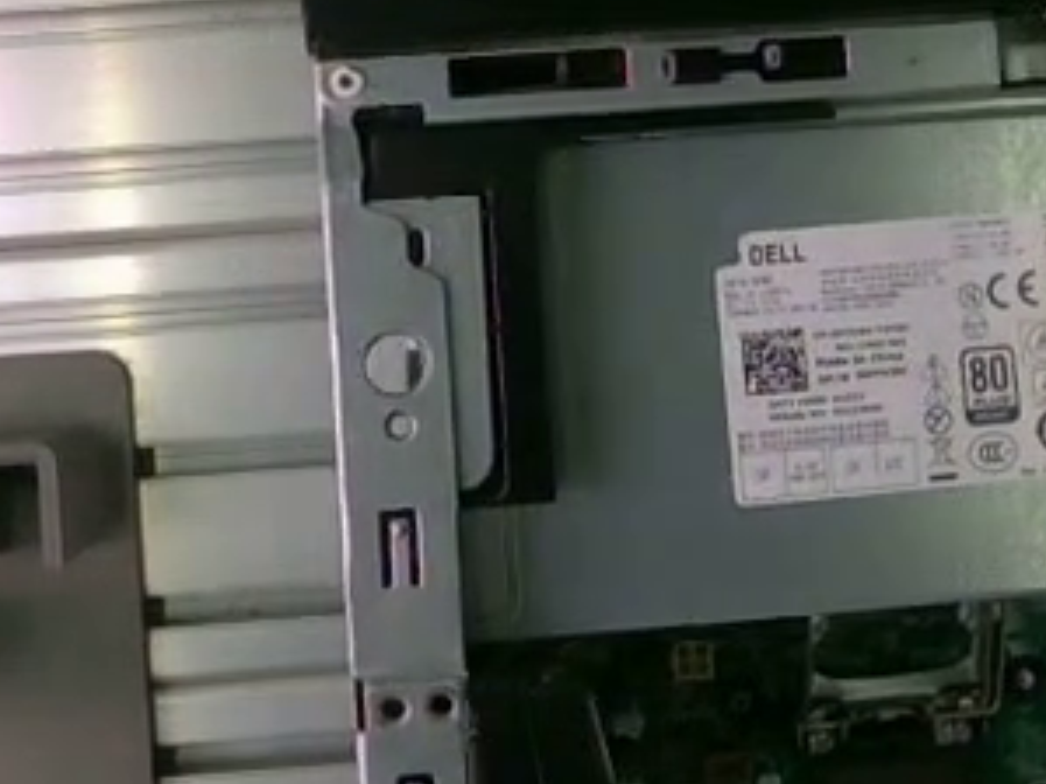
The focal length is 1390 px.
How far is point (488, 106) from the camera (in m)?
0.208
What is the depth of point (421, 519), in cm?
20.0
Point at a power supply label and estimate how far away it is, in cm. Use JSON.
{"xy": [904, 355], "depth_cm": 21.8}
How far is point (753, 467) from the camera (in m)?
0.216
